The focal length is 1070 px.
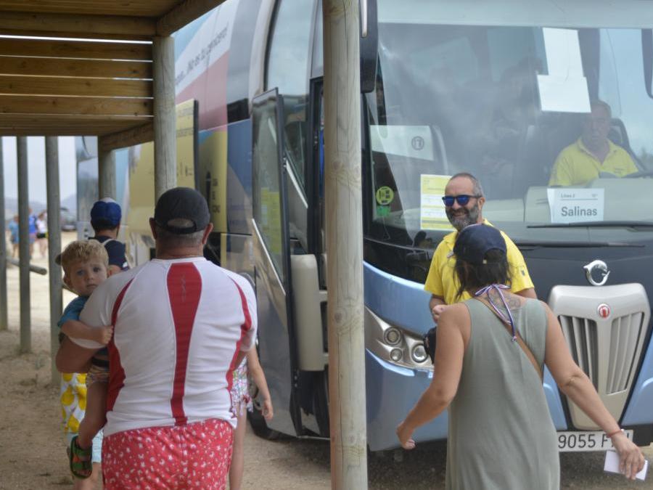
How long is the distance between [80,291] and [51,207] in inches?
278

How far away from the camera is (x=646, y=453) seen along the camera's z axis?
823cm

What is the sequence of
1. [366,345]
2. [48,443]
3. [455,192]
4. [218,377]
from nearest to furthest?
[218,377], [455,192], [366,345], [48,443]

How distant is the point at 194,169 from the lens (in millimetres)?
8632

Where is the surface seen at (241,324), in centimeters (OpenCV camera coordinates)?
(-28, 26, 348)

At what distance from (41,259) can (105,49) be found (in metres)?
29.4

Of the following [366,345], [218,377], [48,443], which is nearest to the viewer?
[218,377]

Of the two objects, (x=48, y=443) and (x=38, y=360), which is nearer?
(x=48, y=443)

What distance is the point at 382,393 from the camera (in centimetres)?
635

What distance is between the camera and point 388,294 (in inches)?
249

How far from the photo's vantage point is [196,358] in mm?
3391

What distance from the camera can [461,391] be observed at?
11.8 feet

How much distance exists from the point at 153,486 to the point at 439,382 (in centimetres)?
98

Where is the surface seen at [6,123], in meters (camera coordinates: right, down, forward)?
(-2.56, -0.97, 8.61)

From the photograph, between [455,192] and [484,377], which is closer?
[484,377]

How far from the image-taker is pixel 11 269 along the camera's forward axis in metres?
33.7

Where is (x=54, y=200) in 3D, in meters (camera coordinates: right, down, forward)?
(-2.84, -0.46, 11.25)

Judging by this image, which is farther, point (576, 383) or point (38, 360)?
point (38, 360)

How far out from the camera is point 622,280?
253 inches

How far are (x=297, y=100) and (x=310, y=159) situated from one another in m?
0.55

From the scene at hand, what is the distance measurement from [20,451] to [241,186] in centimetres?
260

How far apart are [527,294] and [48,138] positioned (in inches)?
300

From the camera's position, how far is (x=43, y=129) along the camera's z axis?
9.26 meters
